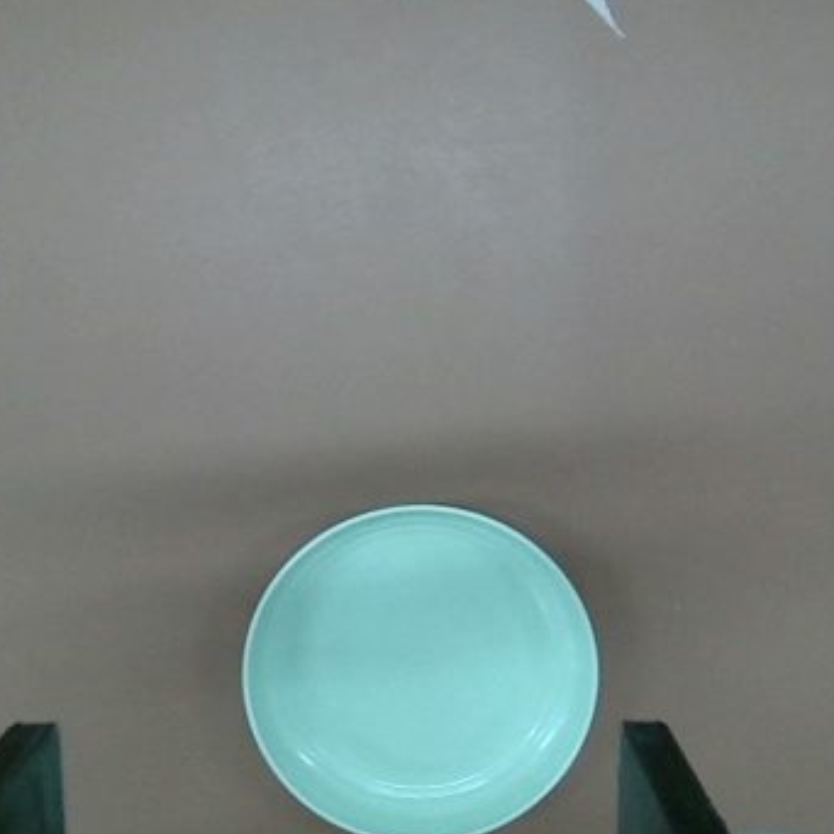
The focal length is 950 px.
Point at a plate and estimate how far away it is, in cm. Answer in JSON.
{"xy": [420, 654], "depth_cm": 54.2}
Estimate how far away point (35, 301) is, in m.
0.52
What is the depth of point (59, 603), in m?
0.54
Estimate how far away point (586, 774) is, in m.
0.56
